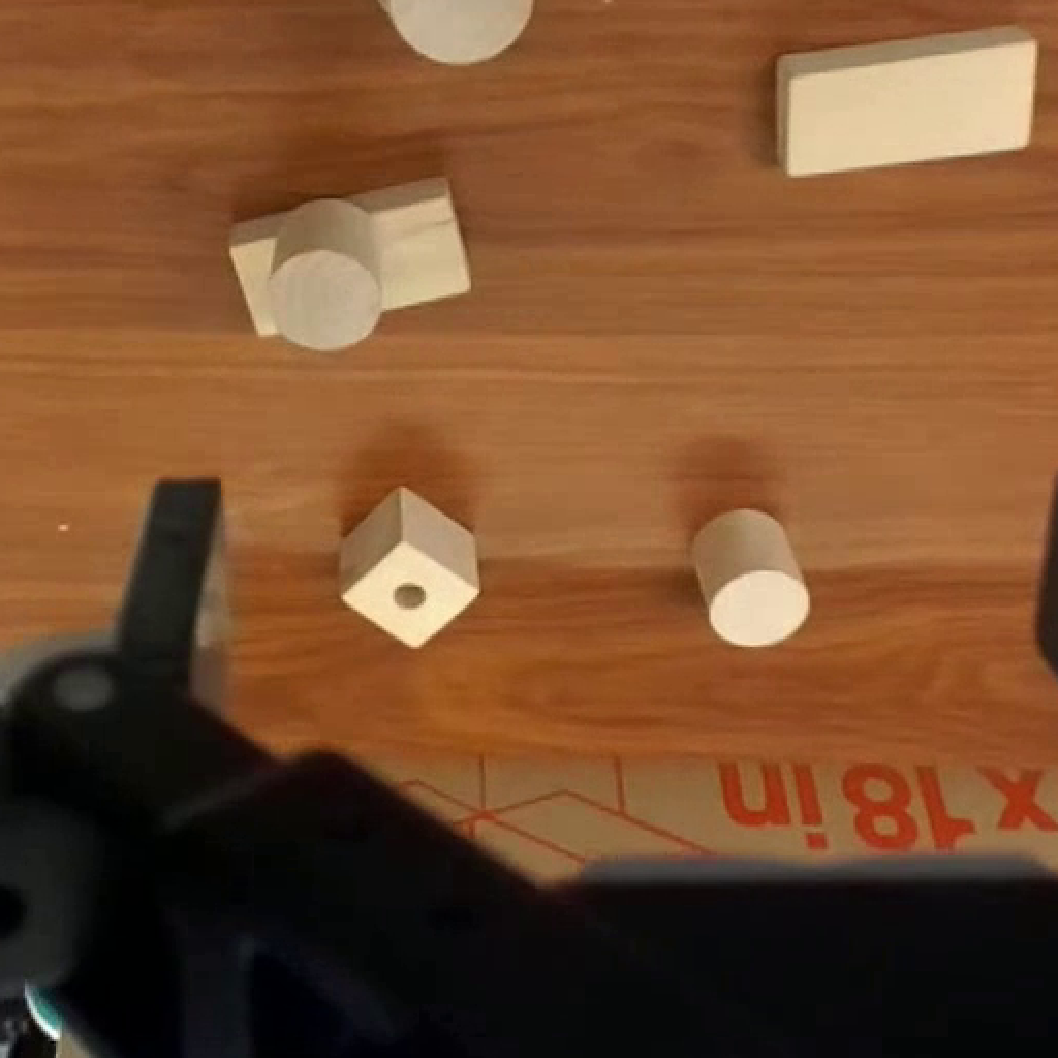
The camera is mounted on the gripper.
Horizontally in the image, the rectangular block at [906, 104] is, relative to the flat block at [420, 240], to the right.
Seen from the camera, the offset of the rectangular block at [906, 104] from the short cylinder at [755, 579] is 2.4 cm to the right, 12.9 cm up and 5.6 cm back.
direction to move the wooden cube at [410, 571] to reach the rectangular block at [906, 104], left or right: right
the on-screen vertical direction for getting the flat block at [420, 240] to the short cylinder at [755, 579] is down
